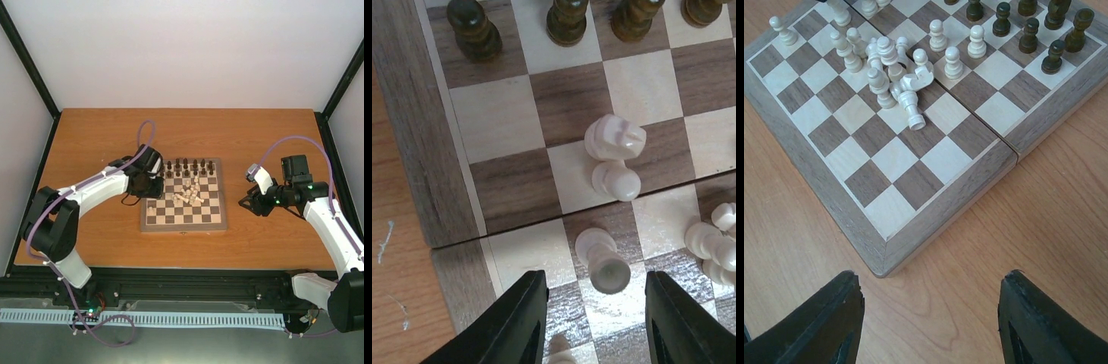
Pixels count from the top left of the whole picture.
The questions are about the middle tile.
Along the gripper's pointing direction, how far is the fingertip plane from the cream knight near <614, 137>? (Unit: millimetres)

15

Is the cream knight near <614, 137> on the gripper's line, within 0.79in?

No.

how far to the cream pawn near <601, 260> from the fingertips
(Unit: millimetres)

9

